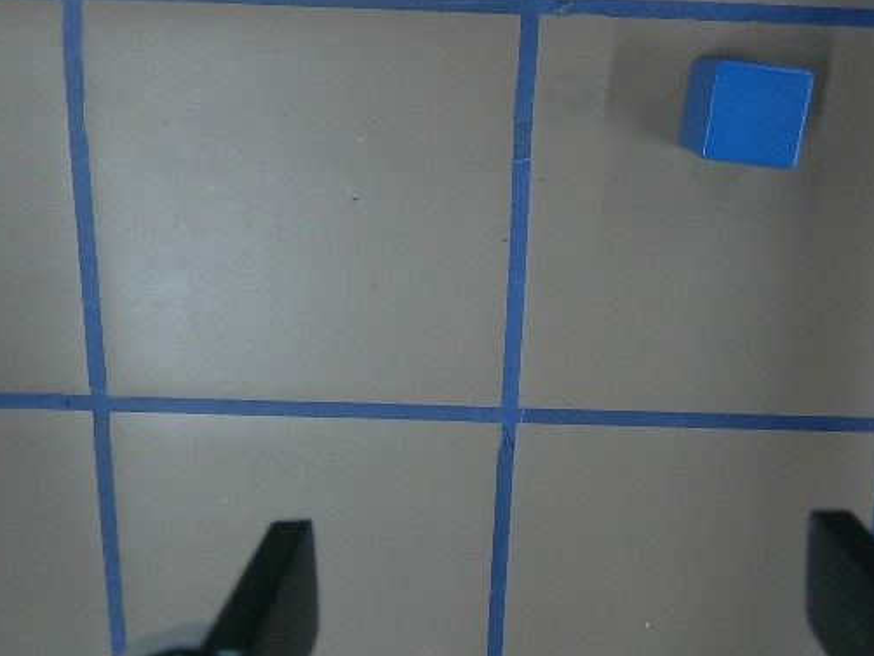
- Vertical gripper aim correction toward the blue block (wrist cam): Up.
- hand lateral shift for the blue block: Right: 112 millimetres.
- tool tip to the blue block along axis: 256 millimetres.
